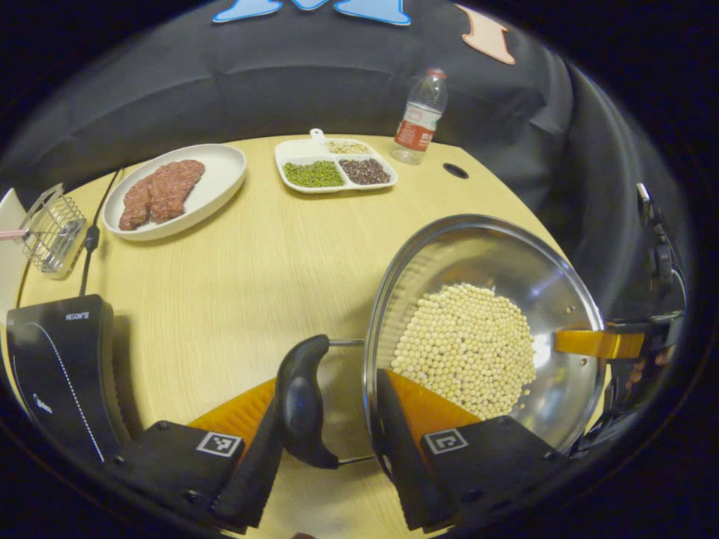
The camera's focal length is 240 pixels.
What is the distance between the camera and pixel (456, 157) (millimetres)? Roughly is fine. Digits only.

483

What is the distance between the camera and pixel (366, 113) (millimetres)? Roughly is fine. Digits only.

395

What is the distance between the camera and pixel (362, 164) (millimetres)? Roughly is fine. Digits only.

329

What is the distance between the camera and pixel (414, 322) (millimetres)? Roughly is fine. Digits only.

200

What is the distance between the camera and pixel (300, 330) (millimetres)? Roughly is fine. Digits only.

178

